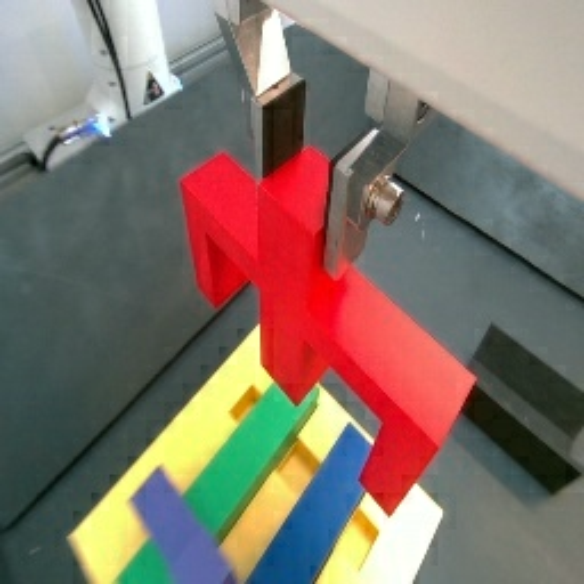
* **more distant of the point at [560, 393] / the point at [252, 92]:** point at [560, 393]
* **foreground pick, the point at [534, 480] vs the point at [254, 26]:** point at [254, 26]
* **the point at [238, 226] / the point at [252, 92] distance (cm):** 6.1
